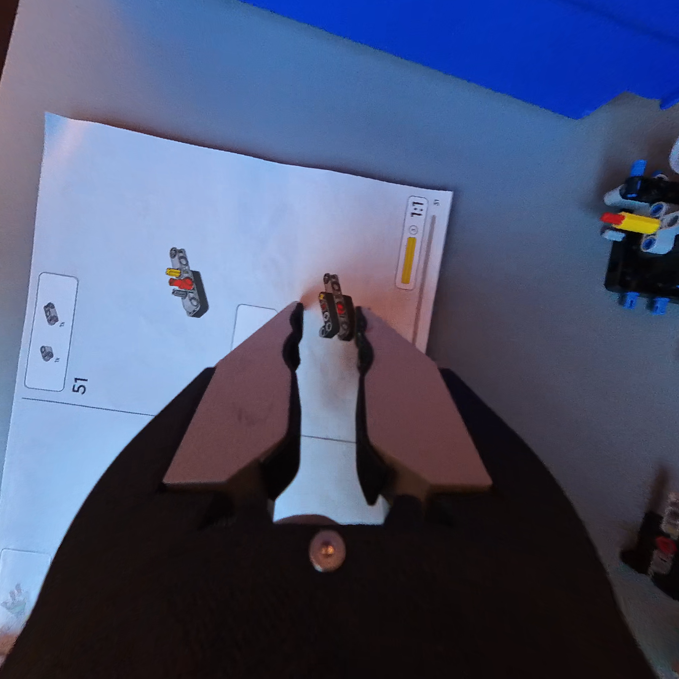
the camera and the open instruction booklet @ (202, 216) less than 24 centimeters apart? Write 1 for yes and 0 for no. 1
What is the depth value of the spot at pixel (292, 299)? 15.3 centimeters
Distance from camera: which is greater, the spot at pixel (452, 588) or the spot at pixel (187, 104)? the spot at pixel (187, 104)
